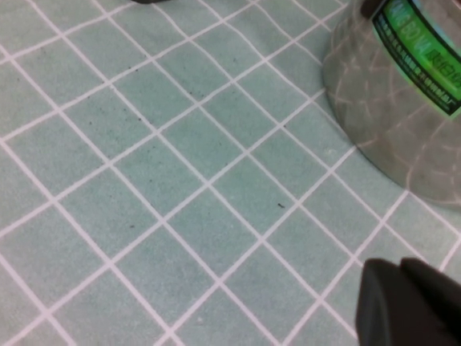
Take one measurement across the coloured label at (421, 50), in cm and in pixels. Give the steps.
Real size ≈ 3.0 cm
Opposite edges: (399, 67), (440, 37)
Apparent size = √((440 - 399)² + (67 - 37)²) = 51 px
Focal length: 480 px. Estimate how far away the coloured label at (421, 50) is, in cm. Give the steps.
Distance = focal length × real size / apparent size = 480 × 3.0 / 51 = 28.2 cm
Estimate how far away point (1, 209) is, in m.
0.256
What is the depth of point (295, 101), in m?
0.358
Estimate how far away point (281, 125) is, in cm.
34.2
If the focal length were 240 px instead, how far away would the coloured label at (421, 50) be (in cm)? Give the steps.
Distance = focal length × real size / apparent size = 240 × 3.0 / 51 = 14.1 cm
